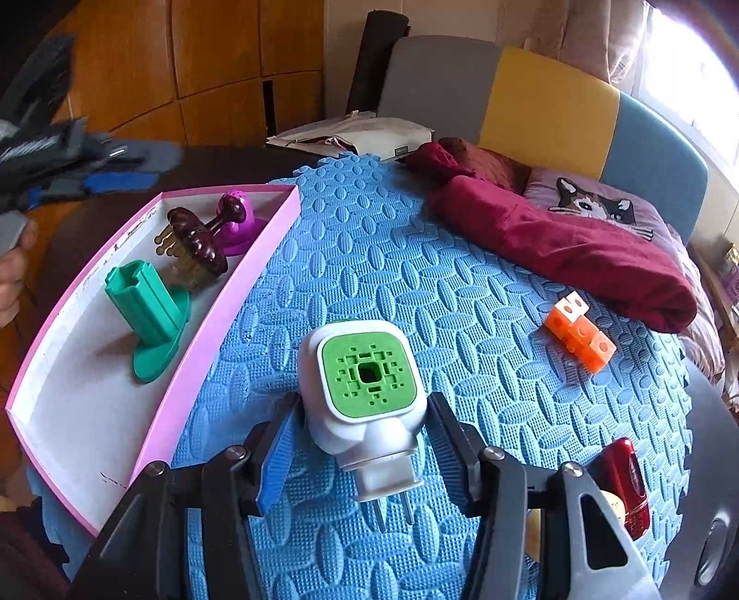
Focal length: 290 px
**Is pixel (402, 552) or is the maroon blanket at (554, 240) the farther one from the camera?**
The maroon blanket at (554, 240)

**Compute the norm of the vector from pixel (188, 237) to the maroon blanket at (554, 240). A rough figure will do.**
About 12 inches

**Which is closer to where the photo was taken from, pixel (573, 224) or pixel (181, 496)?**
Pixel (181, 496)

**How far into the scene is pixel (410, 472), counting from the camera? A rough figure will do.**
About 4 inches

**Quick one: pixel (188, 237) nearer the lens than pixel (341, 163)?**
Yes

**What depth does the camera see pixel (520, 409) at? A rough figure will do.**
About 6 inches

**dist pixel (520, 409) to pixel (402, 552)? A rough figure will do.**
About 4 inches

